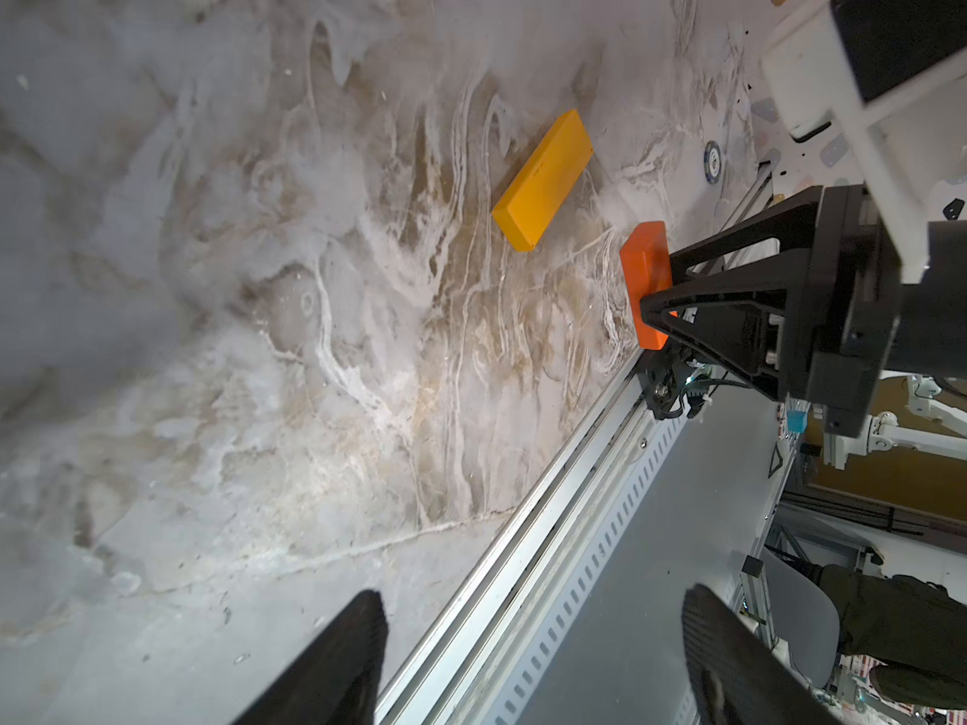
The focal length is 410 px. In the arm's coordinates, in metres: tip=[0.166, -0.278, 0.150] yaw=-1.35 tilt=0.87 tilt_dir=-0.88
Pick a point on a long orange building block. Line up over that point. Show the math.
Long orange building block: pixel (645, 255)
Where the gripper would land: (322, 469)
Error right in the picture ≈ 0.129 m
Error up in the picture ≈ 0.094 m
Picture right, in the arm's axes = (cos(yaw), sin(yaw)) = (cos(-1.35), sin(-1.35)) = (0.219, -0.976)
Picture up, in the arm's axes = (-sin(yaw), cos(yaw)) = (0.976, 0.219)
Move = error right × picture right + error up × picture up = 0.129 × (0.219, -0.976) + 0.094 × (0.976, 0.219) = (0.120, -0.105) m
Goal = tip + move = (0.166, -0.278) + (0.120, -0.105) = (0.286, -0.383) m
Distance to move = √(0.120² + (-0.105)²) = 0.159 m
Lined up to begin with (within 0.02 m)? 0.159 ≥ 0.02, so no
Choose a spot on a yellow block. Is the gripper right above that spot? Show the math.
Yellow block: pixel (527, 205)
Where the gripper would land: (322, 469)
Error right in the picture ≈ 0.116 m
Error up in the picture ≈ 0.127 m
Picture right, in the arm's axes = (cos(yaw), sin(yaw)) = (cos(-1.35), sin(-1.35)) = (0.219, -0.976)
Picture up, in the arm's axes = (-sin(yaw), cos(yaw)) = (0.976, 0.219)
Move = error right × picture right + error up × picture up = 0.116 × (0.219, -0.976) + 0.127 × (0.976, 0.219) = (0.149, -0.085) m
Goal = tip + move = (0.166, -0.278) + (0.149, -0.085) = (0.315, -0.363) m
Distance to move = √(0.149² + (-0.085)²) = 0.172 m
Lined up (within 0.02 m)? 0.172 ≥ 0.02, so no
